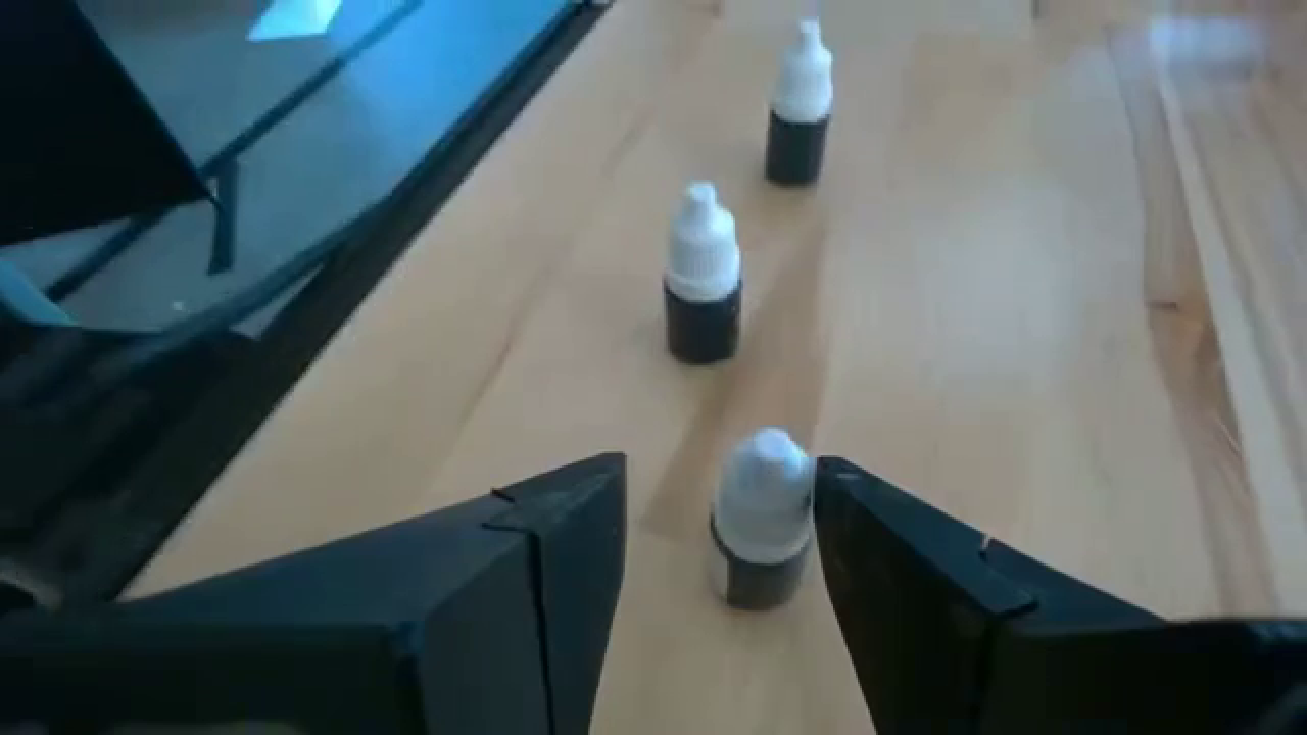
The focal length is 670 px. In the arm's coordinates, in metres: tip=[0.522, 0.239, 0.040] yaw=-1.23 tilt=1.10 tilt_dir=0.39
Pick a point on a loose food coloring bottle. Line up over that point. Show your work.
Loose food coloring bottle: pixel (762, 519)
Where the gripper would land: (732, 495)
Error right in the picture ≈ 0.005 m
Error up in the picture ≈ -0.004 m
Picture right, in the arm's axes = (cos(yaw), sin(yaw)) = (cos(-1.23), sin(-1.23)) = (0.334, -0.942)
Picture up, in the arm's axes = (-sin(yaw), cos(yaw)) = (0.942, 0.334)
Move = error right × picture right + error up × picture up = 0.005 × (0.334, -0.942) + (-0.004) × (0.942, 0.334) = (-0.002, -0.006) m
Target = tip + move = (0.522, 0.239) + (-0.002, -0.006) = (0.520, 0.233) m
Distance to move = √((-0.002)² + (-0.006)²) = 0.006 m
Lined up before moving (within 0.02 m)? 0.006 < 0.02, so yes
